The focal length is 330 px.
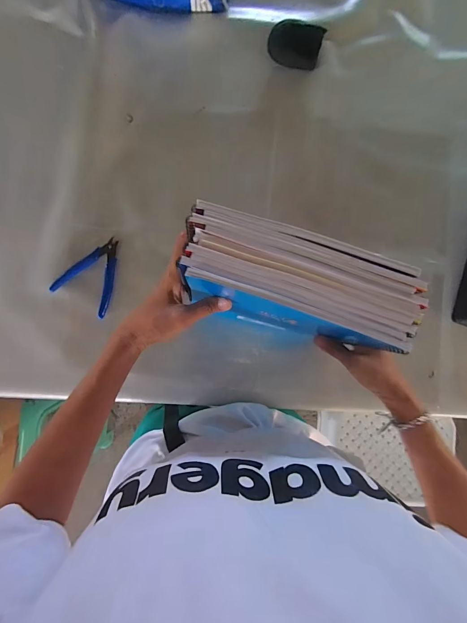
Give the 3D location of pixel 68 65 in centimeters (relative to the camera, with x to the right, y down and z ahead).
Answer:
(-25.2, -37.4, 49.6)

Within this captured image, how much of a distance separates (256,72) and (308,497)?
58.5 cm

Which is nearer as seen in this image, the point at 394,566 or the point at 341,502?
the point at 394,566

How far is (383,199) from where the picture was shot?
53.4cm

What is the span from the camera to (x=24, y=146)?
0.49 m

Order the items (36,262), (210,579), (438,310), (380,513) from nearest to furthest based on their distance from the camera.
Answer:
(210,579) → (380,513) → (36,262) → (438,310)

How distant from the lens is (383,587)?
181 millimetres

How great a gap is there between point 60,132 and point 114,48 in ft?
0.52

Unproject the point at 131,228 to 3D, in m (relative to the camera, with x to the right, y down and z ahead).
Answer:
(-0.156, -0.128, 0.499)

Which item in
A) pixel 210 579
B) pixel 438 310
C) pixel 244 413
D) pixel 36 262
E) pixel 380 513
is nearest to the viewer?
pixel 210 579

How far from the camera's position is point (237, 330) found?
51.2cm

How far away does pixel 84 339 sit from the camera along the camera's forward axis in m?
0.48

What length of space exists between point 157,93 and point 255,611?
0.62 m

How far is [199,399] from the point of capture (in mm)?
508

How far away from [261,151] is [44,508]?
54.2 centimetres

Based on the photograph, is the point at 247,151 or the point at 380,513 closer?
the point at 380,513

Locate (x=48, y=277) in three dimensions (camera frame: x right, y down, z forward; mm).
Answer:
(-276, -51, 485)

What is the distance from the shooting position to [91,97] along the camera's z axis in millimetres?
501

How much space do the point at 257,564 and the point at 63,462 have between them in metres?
0.23

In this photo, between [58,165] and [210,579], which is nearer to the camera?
[210,579]

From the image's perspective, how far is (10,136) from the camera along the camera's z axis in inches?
19.31

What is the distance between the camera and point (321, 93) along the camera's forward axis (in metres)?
0.52

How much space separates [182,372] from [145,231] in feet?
0.74
